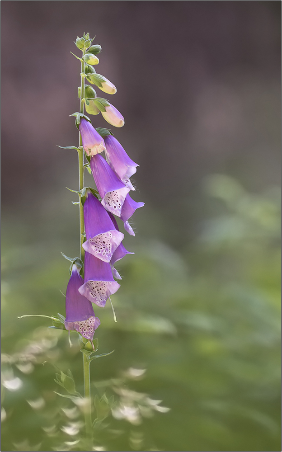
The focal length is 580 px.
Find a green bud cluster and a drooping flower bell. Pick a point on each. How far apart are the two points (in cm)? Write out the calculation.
Green bud cluster: pixel (93, 77), depth ≈ 37.5 cm
Drooping flower bell: pixel (79, 308), depth ≈ 37.8 cm
Offset in the image plane ≈ 14.9 cm
Depth offset = 37.8 - 37.5 = 0.3 cm
Distance = √(offset in the image plane² + depth offset²) = √(14.9² + 0.3²) = 14.9 cm
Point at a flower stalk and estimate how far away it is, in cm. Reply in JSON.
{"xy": [81, 230], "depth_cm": 38.1}
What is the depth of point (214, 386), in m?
0.505
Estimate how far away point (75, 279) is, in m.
0.382
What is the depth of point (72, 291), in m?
0.379
